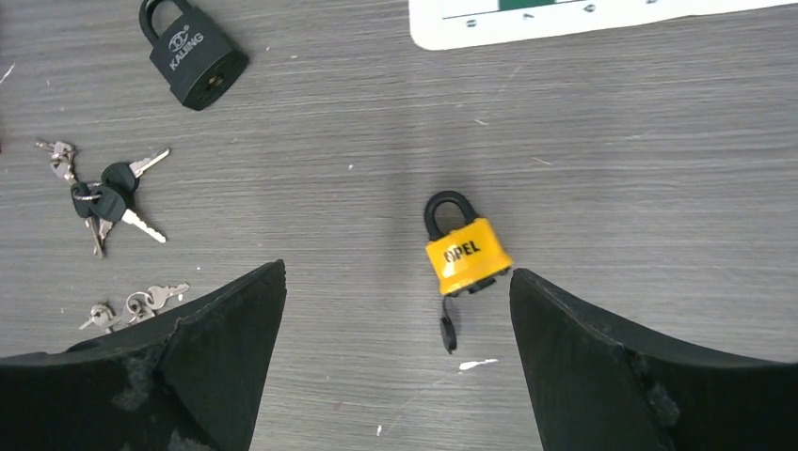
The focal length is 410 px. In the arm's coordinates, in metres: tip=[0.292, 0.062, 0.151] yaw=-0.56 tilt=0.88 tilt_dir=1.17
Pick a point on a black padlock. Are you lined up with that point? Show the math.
Black padlock: at (200, 60)
Where the gripper would land if lowered straight down: (430, 250)
Offset right in the image ≈ -0.159 m
Offset up in the image ≈ 0.129 m
Image right, in the arm's axes = (cos(yaw), sin(yaw)) = (cos(-0.56), sin(-0.56)) = (0.847, -0.531)
Image up, in the arm's axes = (-sin(yaw), cos(yaw)) = (0.531, 0.847)
Move = offset right * image right + offset up * image up = -0.159 * (0.847, -0.531) + 0.129 * (0.531, 0.847) = (-0.066, 0.194) m
New position = tip + move = (0.292, 0.062) + (-0.066, 0.194) = (0.226, 0.256) m
Distance to move = sqrt((-0.066)^2 + 0.194^2) = 0.205 m
Lined up (within 0.02 m)? 0.205 >= 0.02, so no
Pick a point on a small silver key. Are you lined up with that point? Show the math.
Small silver key: at (167, 291)
Where the gripper would land if lowered straight down: (430, 250)
Offset right in the image ≈ -0.212 m
Offset up in the image ≈ -0.038 m
Image right, in the arm's axes = (cos(yaw), sin(yaw)) = (cos(-0.56), sin(-0.56)) = (0.847, -0.531)
Image up, in the arm's axes = (-sin(yaw), cos(yaw)) = (0.531, 0.847)
Move = offset right * image right + offset up * image up = -0.212 * (0.847, -0.531) + (-0.038) * (0.531, 0.847) = (-0.200, 0.080) m
New position = tip + move = (0.292, 0.062) + (-0.200, 0.080) = (0.092, 0.142) m
Distance to move = sqrt((-0.200)^2 + 0.080^2) = 0.215 m
Lined up (within 0.02 m)? 0.215 >= 0.02, so no
